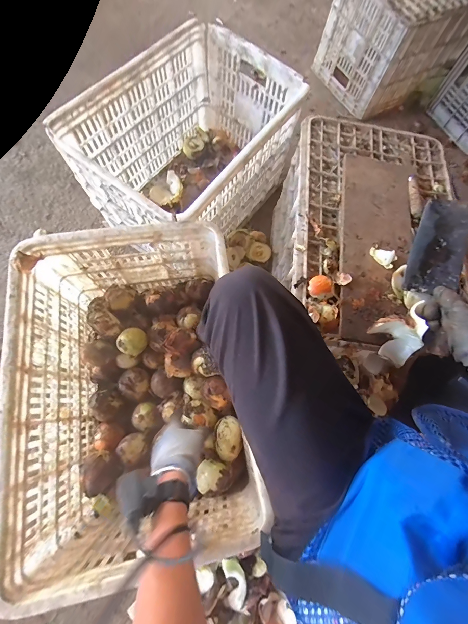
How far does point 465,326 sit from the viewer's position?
0.370m

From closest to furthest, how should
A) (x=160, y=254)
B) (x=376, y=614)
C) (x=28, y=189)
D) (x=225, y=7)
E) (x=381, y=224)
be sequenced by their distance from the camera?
1. (x=376, y=614)
2. (x=381, y=224)
3. (x=160, y=254)
4. (x=28, y=189)
5. (x=225, y=7)

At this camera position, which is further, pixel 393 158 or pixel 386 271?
pixel 393 158

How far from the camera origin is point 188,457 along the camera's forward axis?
378mm

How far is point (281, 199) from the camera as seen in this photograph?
74.7 cm

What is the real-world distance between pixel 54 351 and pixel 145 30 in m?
1.310

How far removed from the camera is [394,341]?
0.402m

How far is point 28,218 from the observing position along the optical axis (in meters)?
0.766

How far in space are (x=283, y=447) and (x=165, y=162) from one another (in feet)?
2.813

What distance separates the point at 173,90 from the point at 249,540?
3.163 feet

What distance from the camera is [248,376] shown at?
1.004 ft

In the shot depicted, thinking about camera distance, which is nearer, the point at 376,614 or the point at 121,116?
the point at 376,614

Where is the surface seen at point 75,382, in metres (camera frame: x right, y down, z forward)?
(-0.316, 0.143, 0.542)

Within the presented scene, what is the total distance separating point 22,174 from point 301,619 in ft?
3.682

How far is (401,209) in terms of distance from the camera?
49.6cm

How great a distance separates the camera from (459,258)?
39.6 cm

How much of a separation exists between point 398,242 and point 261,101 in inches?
21.68

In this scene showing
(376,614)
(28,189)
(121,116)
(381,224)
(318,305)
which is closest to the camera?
(376,614)

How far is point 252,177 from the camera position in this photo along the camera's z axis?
64.8 centimetres

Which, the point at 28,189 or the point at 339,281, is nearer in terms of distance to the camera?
the point at 339,281

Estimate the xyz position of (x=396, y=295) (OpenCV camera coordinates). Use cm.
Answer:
(27.4, -2.8, 43.1)

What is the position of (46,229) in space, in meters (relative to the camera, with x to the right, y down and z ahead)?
(-0.512, -0.224, 0.759)

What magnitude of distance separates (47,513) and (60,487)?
40mm
